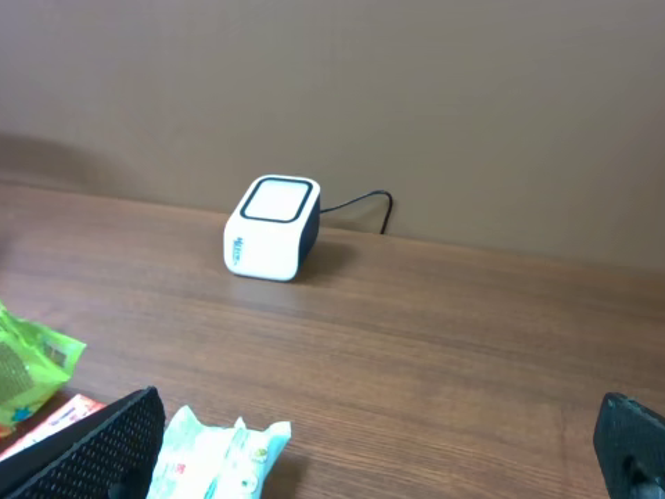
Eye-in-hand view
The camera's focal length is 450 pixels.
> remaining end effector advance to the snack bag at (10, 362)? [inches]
About 7 in, forward only.
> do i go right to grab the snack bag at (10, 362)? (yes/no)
no
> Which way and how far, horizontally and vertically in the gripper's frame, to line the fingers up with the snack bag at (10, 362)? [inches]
The gripper should go 10 in left and 5 in down.
